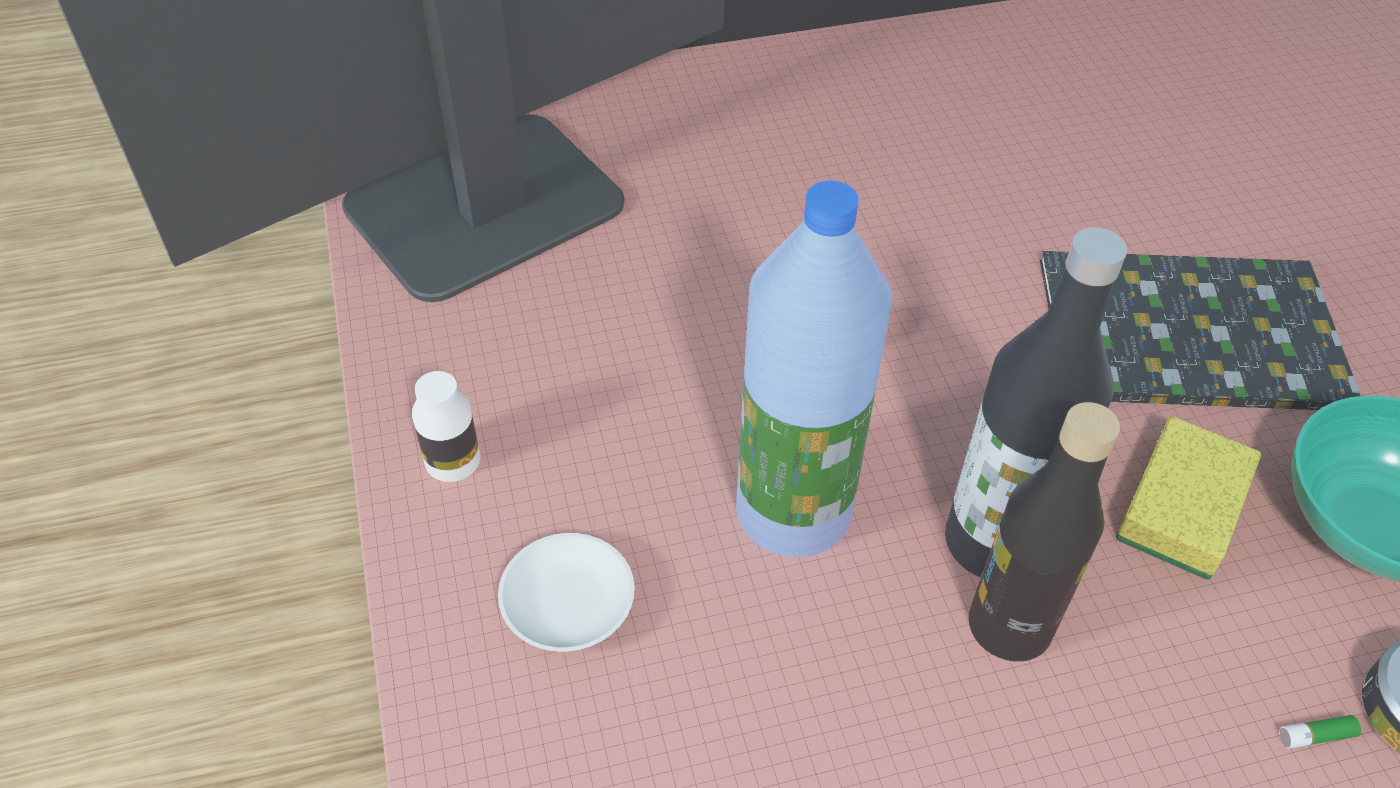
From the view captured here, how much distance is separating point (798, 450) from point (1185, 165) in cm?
61.1

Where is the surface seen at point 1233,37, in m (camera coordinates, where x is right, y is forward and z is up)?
(0.568, 1.348, 0.379)

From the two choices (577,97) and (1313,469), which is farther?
(577,97)

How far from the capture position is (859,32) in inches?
52.96

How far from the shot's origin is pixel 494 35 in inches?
39.67

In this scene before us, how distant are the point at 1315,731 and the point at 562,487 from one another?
54.9 cm

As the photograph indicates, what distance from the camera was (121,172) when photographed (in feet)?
7.032

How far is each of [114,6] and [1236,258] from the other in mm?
915

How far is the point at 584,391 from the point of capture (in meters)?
1.028

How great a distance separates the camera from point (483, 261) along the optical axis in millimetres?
1107

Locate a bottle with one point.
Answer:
(1036, 394)

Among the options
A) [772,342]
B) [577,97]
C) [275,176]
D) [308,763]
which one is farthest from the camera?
[308,763]

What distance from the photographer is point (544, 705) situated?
85.5 centimetres

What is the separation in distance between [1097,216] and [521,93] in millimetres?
535

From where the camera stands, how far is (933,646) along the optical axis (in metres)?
0.886

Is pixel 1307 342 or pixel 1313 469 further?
pixel 1307 342

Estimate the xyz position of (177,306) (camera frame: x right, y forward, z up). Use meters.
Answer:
(-0.804, 1.950, 0.135)

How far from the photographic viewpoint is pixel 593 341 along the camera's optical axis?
1.063 m
